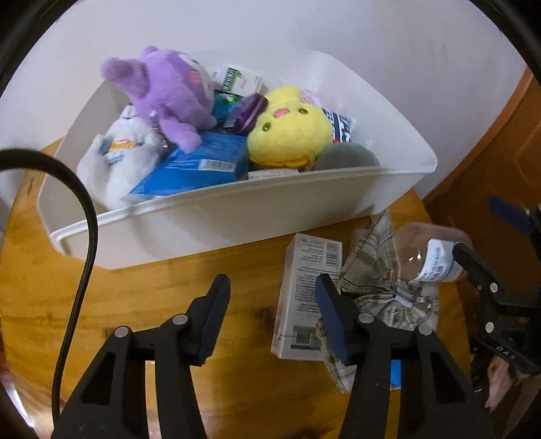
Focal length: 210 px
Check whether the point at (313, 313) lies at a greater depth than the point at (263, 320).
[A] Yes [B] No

B

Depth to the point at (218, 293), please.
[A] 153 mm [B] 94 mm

B

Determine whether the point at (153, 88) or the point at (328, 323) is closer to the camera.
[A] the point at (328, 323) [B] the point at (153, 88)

A

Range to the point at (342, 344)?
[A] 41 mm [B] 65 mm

B

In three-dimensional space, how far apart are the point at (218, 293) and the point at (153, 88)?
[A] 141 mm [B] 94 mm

A

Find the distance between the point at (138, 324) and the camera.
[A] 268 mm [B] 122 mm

B

